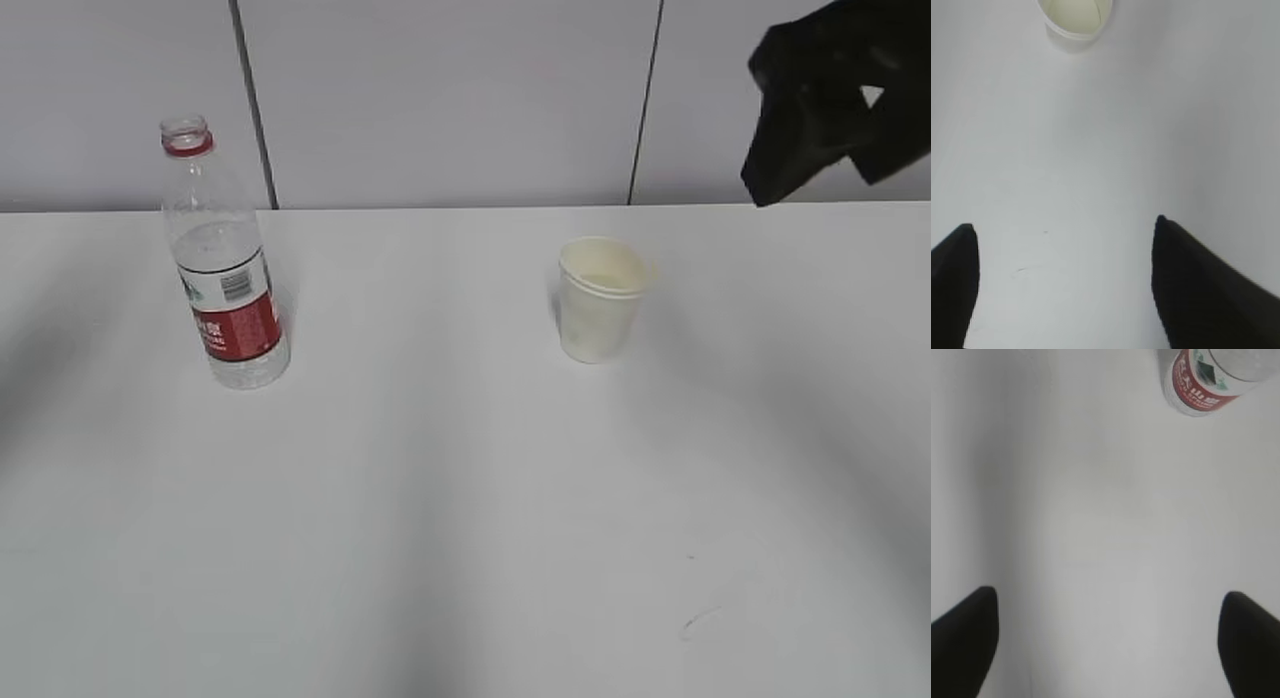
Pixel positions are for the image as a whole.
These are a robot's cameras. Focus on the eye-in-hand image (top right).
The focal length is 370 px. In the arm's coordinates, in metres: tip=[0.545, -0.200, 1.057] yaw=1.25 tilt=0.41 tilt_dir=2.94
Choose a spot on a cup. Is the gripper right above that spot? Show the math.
Cup: pixel (1074, 18)
Going straight down, the gripper lands at: (1073, 189)
Gap right in the picture ≈ 0.002 m
Gap up in the picture ≈ 0.178 m
Picture right, in the arm's axes = (cos(yaw), sin(yaw)) = (cos(1.25), sin(1.25)) = (0.315, 0.949)
Picture up, in the arm's axes = (-sin(yaw), cos(yaw)) = (-0.949, 0.315)
Move = gap right × picture right + gap up × picture up = 0.002 × (0.315, 0.949) + 0.178 × (-0.949, 0.315) = (-0.168, 0.058) m
Goal = tip + move = (0.545, -0.200) + (-0.168, 0.058) = (0.377, -0.142) m
Length of the move = √((-0.168)² + 0.058²) = 0.178 m
Lined up (within 0.02 m)? 0.178 ≥ 0.02, so no
